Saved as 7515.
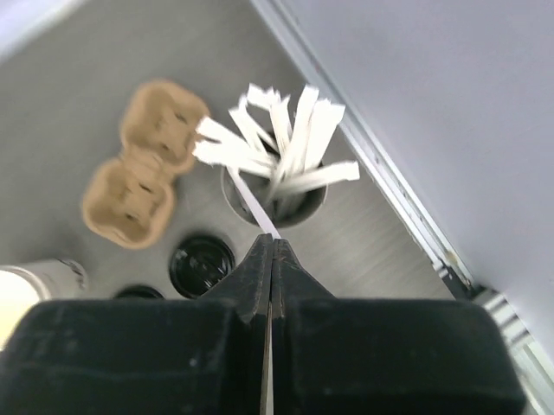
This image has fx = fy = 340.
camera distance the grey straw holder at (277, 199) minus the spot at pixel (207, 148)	143mm
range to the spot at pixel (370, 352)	32mm
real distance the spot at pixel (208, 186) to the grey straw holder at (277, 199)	116mm
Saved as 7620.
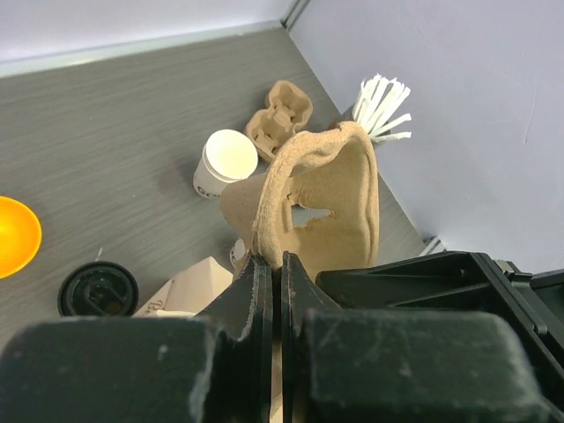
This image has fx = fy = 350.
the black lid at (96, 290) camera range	411mm
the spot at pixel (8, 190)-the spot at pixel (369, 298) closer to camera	the spot at pixel (369, 298)
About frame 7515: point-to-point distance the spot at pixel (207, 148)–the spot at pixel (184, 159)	162mm
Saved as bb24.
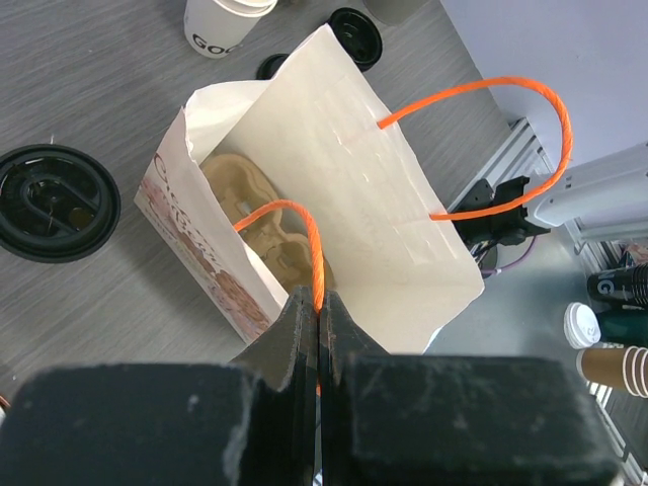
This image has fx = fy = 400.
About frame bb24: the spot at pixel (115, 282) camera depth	406mm
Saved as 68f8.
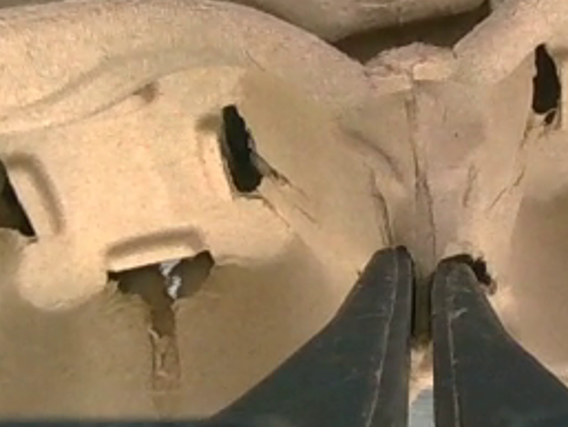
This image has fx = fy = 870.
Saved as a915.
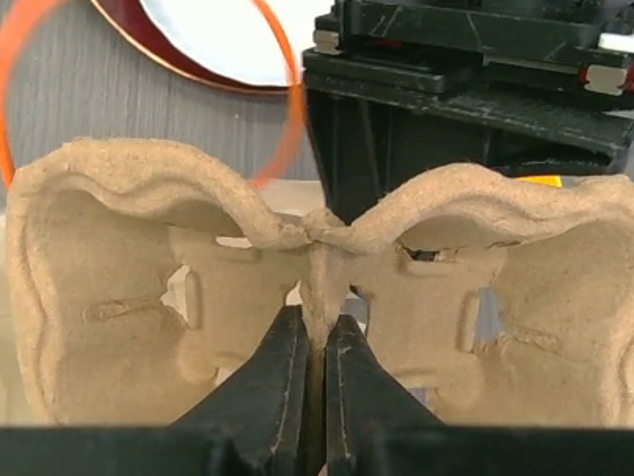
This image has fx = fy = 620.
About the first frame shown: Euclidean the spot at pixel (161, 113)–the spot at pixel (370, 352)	483mm
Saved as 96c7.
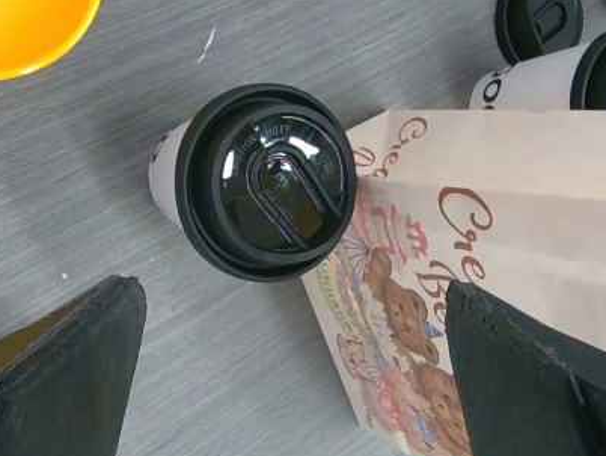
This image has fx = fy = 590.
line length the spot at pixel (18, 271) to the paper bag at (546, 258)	268mm
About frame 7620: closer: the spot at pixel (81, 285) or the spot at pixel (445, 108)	the spot at pixel (81, 285)
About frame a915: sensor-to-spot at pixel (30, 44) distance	474mm
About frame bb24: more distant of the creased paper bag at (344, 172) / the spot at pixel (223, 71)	the spot at pixel (223, 71)
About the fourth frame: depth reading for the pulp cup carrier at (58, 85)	130mm
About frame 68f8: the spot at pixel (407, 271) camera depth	132mm
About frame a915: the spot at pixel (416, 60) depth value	180mm
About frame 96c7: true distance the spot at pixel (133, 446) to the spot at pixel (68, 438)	288mm
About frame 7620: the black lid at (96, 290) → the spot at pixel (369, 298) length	365mm
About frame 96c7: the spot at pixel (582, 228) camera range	186mm
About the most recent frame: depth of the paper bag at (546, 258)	202mm
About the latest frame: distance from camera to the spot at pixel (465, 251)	239mm
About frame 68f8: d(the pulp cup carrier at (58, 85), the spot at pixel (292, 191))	52mm
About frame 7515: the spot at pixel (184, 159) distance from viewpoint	438mm
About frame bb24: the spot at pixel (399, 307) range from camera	338mm
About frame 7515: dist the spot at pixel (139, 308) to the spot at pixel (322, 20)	499mm
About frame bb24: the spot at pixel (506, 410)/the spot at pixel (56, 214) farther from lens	the spot at pixel (56, 214)
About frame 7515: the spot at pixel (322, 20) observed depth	453mm
